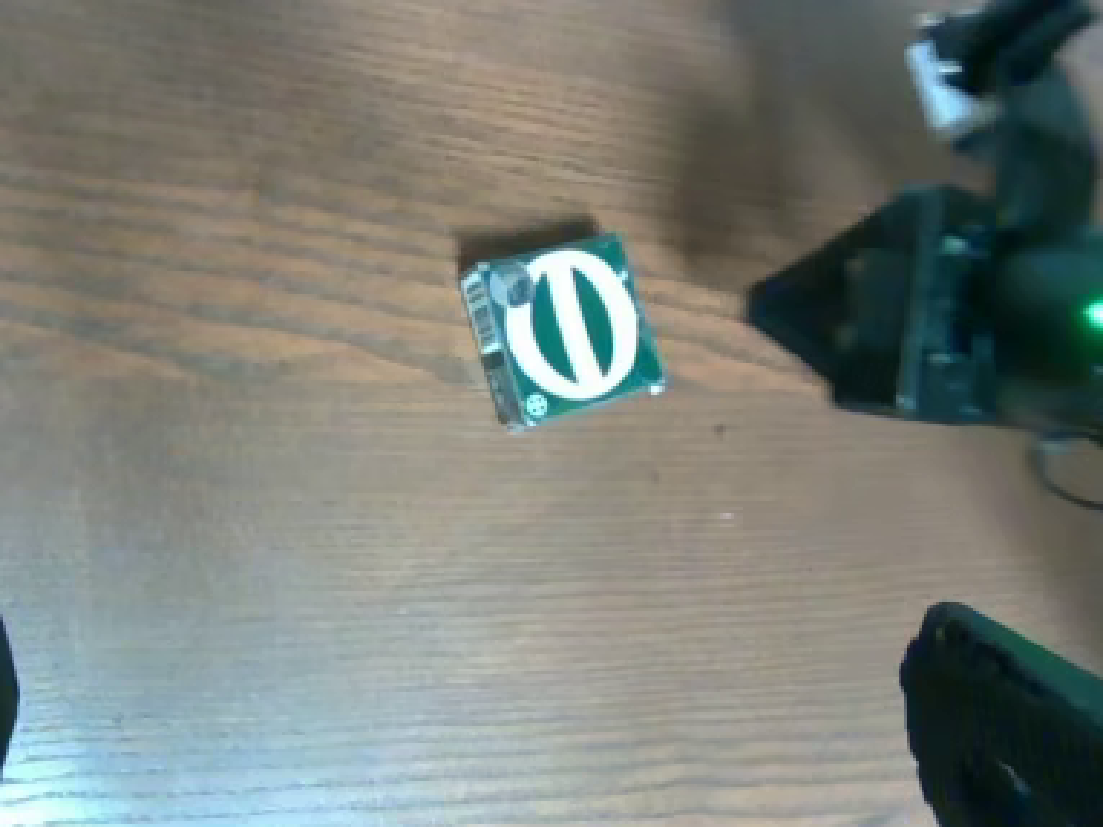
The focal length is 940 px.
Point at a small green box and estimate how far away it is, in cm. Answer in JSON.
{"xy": [554, 309], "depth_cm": 34.8}
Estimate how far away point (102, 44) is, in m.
0.334
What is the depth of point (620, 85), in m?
0.407
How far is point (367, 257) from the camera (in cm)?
35.5
